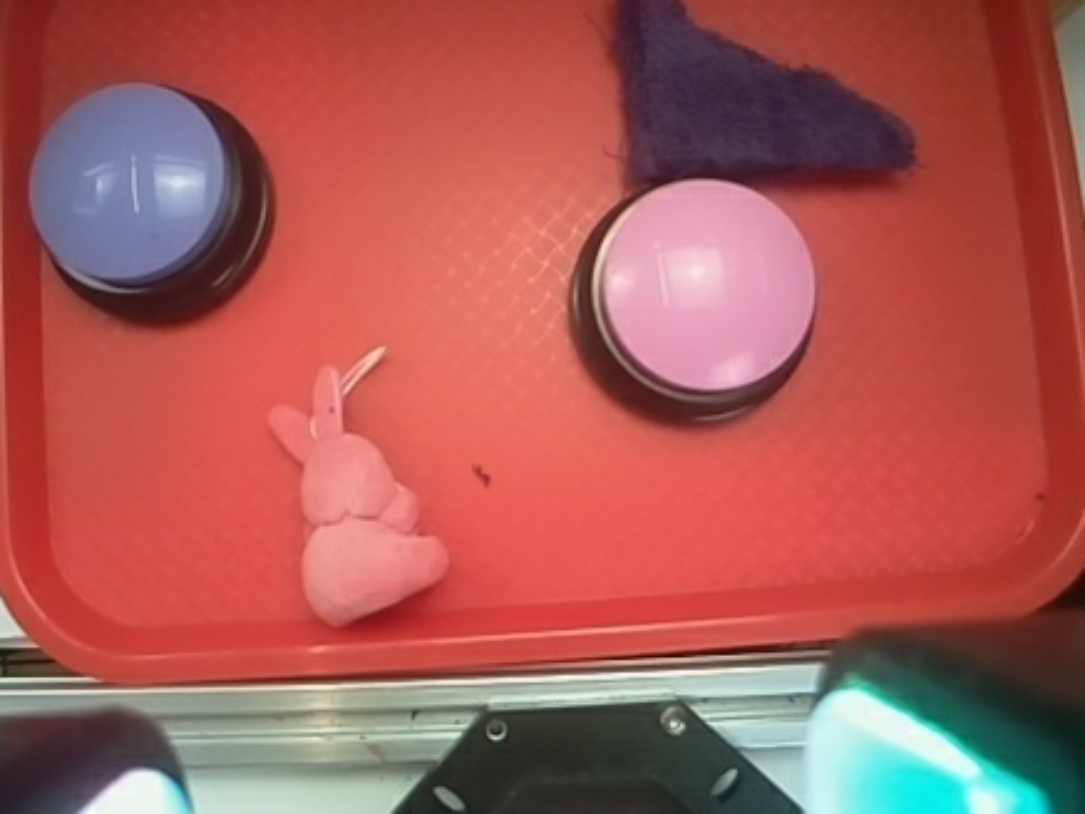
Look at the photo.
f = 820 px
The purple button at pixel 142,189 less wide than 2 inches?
no

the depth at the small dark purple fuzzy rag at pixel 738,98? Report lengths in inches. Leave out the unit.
12.8

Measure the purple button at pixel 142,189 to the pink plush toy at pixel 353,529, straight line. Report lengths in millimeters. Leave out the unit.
151

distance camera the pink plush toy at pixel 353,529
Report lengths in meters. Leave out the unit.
0.294

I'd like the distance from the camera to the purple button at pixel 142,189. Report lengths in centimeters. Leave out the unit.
30.2

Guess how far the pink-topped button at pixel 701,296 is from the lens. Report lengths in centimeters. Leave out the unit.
29.7

